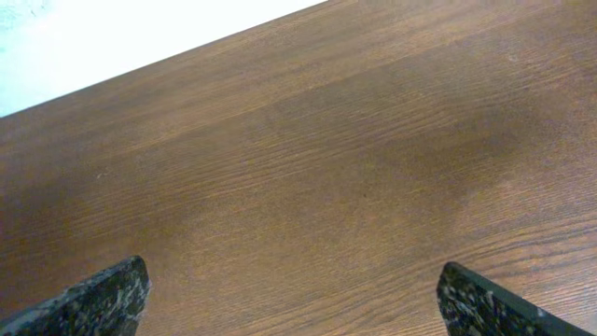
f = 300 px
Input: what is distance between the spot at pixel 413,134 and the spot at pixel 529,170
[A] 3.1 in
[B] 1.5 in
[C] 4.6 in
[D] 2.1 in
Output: [C] 4.6 in
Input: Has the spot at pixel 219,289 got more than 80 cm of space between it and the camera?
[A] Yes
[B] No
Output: [B] No
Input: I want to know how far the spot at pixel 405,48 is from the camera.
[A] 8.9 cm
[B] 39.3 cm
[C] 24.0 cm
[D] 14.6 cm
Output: [B] 39.3 cm
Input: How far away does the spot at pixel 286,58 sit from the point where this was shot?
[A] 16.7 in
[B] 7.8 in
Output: [A] 16.7 in
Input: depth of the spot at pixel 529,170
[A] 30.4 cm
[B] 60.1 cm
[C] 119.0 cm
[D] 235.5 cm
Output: [A] 30.4 cm
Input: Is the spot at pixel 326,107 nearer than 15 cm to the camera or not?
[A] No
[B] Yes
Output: [A] No
